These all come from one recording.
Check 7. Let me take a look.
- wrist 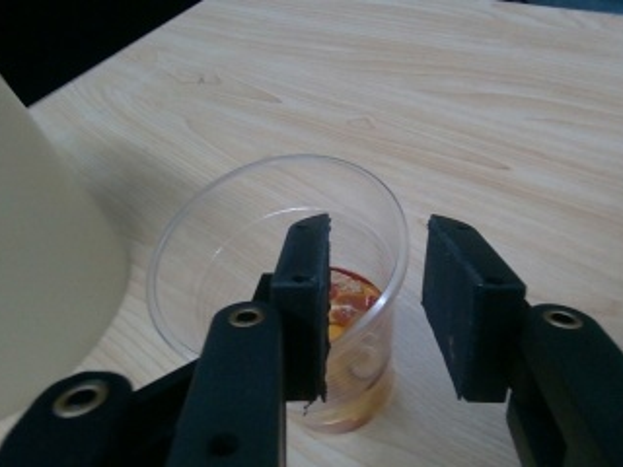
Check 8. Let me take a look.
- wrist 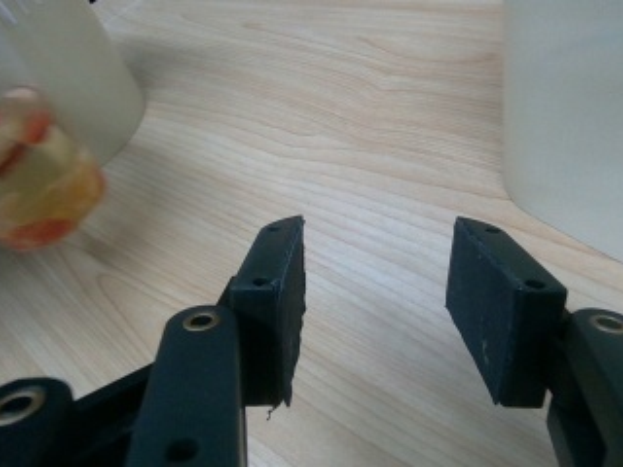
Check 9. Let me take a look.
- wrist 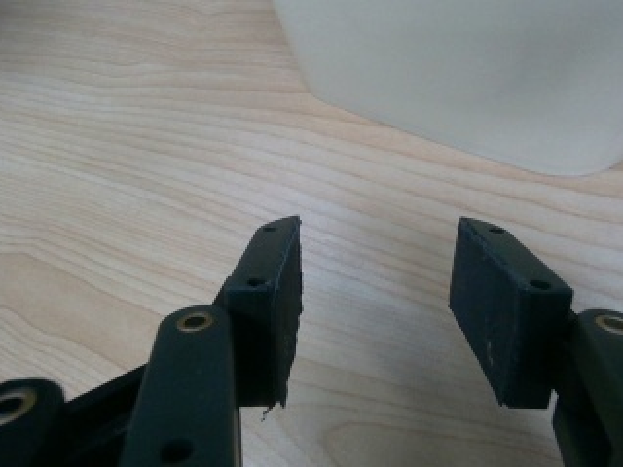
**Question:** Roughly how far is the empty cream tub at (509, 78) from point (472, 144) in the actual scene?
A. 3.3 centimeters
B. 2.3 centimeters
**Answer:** A.

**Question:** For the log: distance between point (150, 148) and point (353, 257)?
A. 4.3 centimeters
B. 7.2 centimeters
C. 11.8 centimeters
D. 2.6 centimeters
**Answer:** C.

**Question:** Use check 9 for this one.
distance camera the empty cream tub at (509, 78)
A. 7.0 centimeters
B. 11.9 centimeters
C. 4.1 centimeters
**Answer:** B.

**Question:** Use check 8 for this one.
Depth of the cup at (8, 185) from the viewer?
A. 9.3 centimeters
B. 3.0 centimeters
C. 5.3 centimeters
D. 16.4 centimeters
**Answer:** D.

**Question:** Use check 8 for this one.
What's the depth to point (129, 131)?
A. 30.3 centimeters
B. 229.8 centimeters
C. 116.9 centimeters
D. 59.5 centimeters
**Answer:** A.

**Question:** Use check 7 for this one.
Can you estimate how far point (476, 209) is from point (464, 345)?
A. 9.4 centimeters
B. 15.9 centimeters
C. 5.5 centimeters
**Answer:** B.

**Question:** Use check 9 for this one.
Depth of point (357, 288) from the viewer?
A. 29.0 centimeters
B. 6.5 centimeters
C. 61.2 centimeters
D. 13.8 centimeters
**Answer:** D.

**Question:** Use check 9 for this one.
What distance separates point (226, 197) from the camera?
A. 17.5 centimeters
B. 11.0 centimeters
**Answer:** A.

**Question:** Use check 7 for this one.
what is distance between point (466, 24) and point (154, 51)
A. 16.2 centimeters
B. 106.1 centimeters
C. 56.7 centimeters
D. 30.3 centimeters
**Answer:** D.

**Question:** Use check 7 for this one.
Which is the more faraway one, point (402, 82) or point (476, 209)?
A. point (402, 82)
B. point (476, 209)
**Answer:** A.

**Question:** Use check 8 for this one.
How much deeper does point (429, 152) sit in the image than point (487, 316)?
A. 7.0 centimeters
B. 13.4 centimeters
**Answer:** B.

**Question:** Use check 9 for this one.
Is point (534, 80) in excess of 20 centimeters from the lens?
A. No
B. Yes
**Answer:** A.

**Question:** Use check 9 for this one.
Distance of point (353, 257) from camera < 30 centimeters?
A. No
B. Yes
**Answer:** B.

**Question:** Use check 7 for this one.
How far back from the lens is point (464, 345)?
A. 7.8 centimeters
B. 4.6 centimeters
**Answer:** A.

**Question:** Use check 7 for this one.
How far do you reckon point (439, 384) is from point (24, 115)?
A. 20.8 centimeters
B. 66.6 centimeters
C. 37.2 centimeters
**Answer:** A.

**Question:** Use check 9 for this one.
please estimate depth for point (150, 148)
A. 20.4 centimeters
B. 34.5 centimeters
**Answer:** A.

